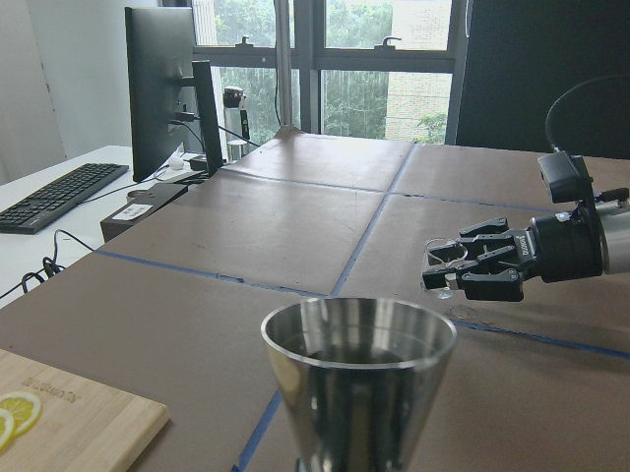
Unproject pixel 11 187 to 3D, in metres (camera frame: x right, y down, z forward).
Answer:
(-0.845, -0.143, 1.267)

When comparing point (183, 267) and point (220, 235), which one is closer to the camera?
point (183, 267)

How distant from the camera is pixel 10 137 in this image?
217.4cm

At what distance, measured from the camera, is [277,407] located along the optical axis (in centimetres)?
44.9

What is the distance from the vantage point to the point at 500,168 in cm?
108.5

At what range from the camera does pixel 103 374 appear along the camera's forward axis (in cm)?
48.9

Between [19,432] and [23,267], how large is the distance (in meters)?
0.582

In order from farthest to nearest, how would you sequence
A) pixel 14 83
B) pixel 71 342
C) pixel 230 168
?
pixel 14 83, pixel 230 168, pixel 71 342

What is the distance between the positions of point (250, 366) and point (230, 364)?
0.073 feet

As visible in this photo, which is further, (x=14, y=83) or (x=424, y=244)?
(x=14, y=83)

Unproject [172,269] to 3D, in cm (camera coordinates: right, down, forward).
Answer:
(-21.2, 4.7, 68.2)

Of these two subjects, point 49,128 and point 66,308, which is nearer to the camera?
point 66,308

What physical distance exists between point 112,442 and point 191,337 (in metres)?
0.165

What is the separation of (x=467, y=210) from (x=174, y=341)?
585mm

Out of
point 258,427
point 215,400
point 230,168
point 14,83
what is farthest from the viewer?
point 14,83

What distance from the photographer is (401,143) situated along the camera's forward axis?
1.284 metres

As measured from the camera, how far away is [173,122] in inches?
42.14

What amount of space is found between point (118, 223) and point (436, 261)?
64.5cm

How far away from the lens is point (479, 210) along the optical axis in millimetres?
865

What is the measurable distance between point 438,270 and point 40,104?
84.61 inches

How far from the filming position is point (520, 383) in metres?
0.473

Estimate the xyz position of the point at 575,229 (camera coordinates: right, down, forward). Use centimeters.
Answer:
(26.8, -0.9, 47.2)

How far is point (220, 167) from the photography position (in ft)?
3.595
